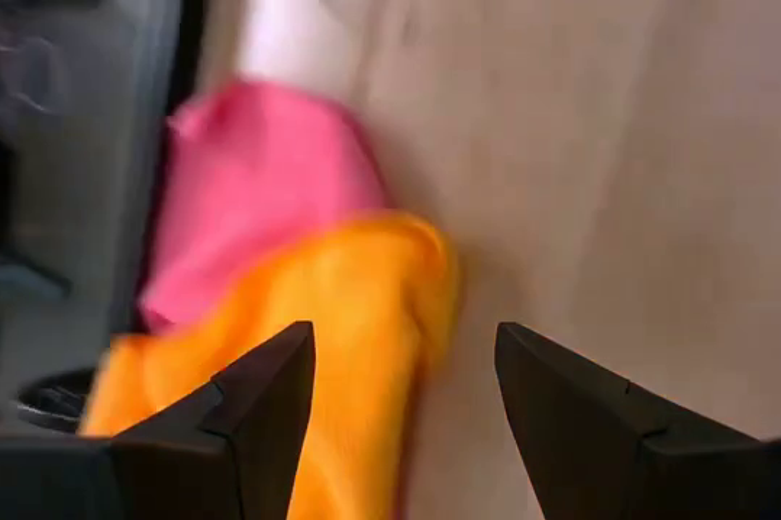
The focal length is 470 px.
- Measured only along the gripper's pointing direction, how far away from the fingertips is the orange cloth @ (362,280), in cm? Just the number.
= 4.9
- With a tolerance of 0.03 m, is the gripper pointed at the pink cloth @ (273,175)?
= no
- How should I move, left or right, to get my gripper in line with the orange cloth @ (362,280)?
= left
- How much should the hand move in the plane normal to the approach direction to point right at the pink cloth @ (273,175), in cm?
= left by 4.8, up by 2.5
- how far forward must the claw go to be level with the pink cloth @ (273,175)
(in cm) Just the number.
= 9.1
